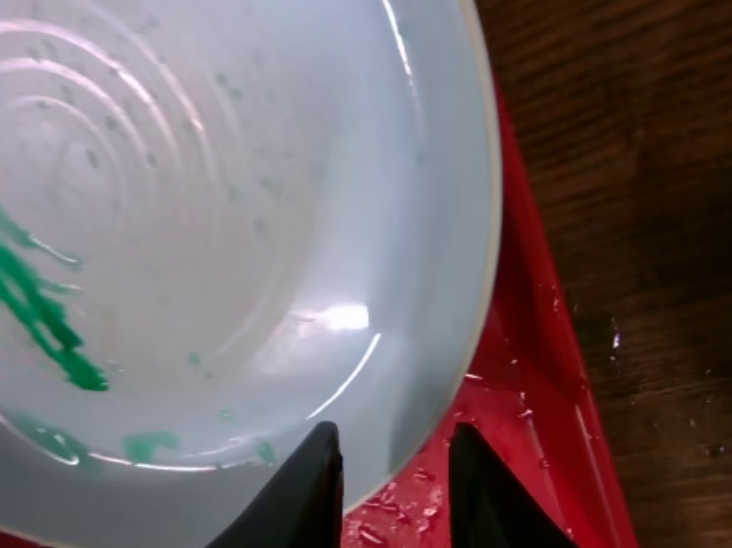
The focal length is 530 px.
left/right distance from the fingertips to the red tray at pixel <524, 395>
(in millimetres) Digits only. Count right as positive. +29
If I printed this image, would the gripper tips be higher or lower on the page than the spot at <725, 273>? lower
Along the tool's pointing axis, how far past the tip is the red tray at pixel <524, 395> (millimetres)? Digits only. 23
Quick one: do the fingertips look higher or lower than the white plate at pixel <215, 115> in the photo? lower
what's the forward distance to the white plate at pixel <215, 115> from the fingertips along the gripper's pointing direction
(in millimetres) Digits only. 39
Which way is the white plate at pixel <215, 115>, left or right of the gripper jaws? left
